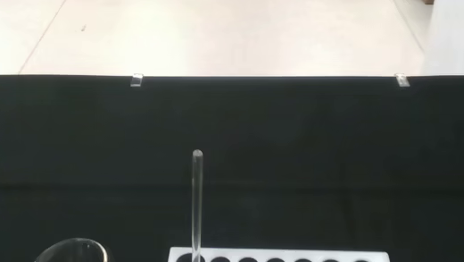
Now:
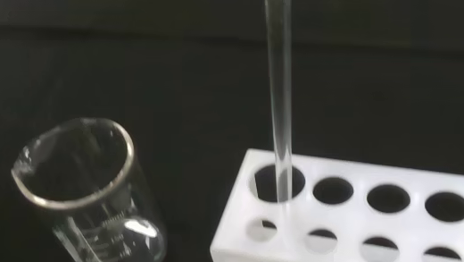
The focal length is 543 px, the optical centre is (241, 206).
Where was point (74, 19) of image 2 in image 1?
[15, 179]
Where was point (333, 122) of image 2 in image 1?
[209, 233]
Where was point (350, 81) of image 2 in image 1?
[215, 208]
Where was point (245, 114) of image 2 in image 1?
[153, 232]
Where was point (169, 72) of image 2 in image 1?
[96, 211]
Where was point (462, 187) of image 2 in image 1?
[281, 255]
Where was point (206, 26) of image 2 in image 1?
[116, 179]
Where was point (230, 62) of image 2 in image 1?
[137, 201]
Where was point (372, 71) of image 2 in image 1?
[228, 201]
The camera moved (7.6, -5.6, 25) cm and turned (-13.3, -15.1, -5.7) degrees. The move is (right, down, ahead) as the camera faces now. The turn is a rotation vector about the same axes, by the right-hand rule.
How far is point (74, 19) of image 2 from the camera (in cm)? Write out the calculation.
In image 1: (15, 179)
Lens distortion: small
Without the rotation = (15, 179) rotated by (13.3, 15.1, 5.7) degrees = (174, 40)
Shift in x = 174 - 74 = 100 px
Pixels from centre = 174 - 241 = -67 px
Depth = (focal length * move right - pixels from centre * move ahead) / shift = (543 * 7.6 - (-67) * 25) / 100 = (4126.8 - (-1675)) / 100 = 5801.8 / 100 = 58.0 cm
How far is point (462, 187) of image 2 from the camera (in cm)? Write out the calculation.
In image 1: (281, 255)
Lens distortion: small
Without the rotation = (281, 255) rotated by (13.3, 15.1, 5.7) degrees = (433, 138)
Shift in y = 138 - 187 = -49 px
Pixels from centre = 138 - 206 = -68 px
Depth = (focal length * move down - pixels from centre * move ahead) / shift = (543 * (-5.6) - (-68) * 25) / (-49) = (-3040.8 - (-1700)) / (-49) = -1340.8 / (-49) = 27.4 cm
